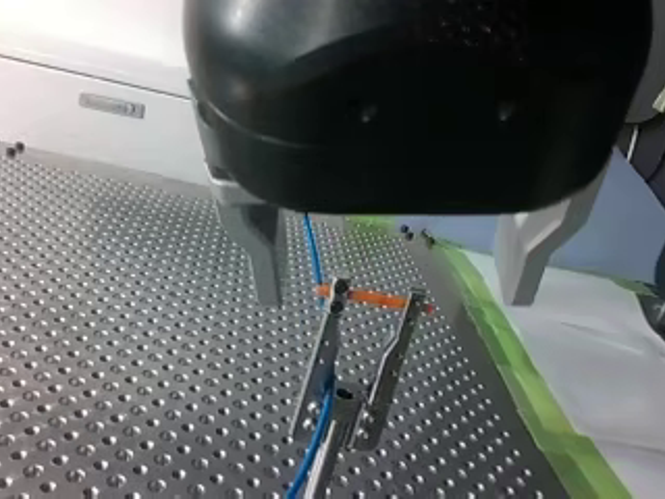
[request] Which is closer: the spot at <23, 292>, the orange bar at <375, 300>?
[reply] the orange bar at <375, 300>
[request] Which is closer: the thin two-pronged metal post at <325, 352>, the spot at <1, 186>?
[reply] the thin two-pronged metal post at <325, 352>
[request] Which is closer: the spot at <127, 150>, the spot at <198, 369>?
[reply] the spot at <198, 369>
